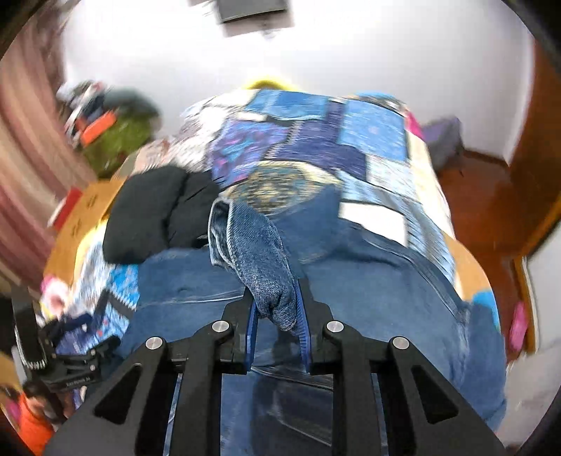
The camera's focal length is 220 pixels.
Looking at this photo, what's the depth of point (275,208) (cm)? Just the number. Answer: 32.0
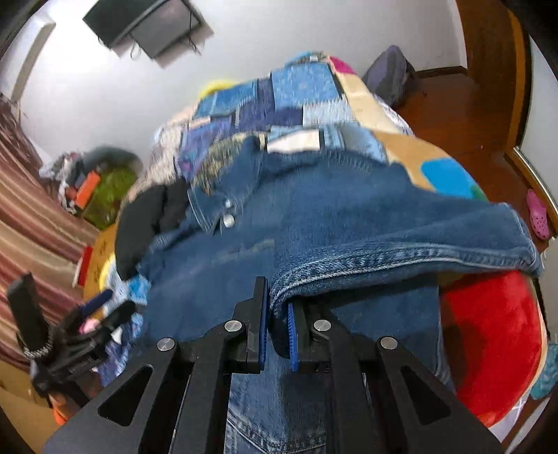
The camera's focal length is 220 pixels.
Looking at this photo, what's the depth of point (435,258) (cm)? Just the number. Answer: 9.2
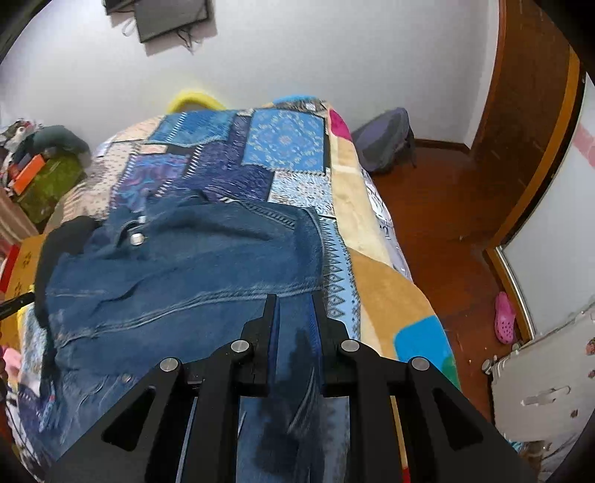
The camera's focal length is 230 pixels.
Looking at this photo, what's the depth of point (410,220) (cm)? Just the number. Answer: 103.6
